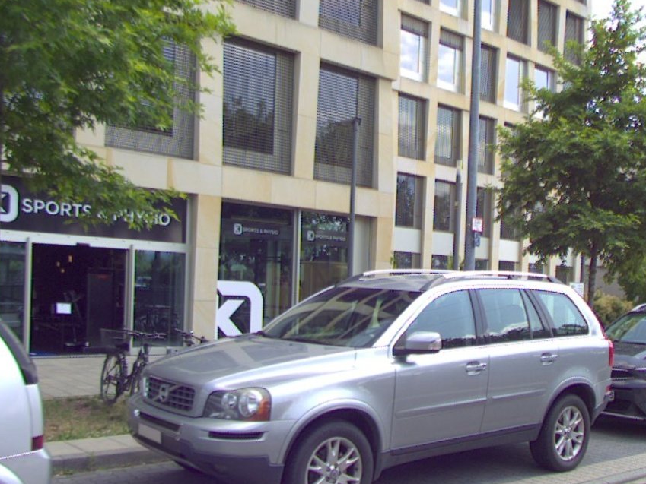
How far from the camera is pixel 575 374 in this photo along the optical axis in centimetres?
683

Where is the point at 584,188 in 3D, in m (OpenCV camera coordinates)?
(5.32, -1.05, 15.37)

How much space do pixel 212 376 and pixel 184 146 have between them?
12.9 metres

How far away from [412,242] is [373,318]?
30.1m

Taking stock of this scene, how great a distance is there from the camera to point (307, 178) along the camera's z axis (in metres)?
19.2

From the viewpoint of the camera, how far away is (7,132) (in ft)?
28.3

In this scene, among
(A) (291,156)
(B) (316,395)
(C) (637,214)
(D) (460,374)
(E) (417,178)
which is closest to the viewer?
(B) (316,395)

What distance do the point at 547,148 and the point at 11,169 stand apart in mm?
10362

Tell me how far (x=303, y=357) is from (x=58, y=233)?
11.6 metres

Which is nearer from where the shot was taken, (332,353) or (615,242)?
(332,353)

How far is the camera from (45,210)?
15271 mm

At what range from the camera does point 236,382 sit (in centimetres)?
496

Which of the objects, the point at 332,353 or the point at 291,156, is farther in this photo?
the point at 291,156

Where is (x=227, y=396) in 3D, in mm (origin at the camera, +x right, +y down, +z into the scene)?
(-633, 985, 4945)

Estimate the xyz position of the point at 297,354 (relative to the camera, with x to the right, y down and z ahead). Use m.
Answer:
(-0.17, 0.76, 5.23)

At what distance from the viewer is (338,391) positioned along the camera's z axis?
507 centimetres

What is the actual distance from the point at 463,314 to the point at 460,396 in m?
0.82

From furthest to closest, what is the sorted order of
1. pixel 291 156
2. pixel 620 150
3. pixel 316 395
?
pixel 291 156
pixel 620 150
pixel 316 395

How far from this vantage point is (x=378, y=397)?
527cm

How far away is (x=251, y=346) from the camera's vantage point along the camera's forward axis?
5.64m

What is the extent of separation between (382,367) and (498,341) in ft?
4.81

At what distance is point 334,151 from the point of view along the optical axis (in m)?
20.0

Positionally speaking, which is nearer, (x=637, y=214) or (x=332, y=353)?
(x=332, y=353)
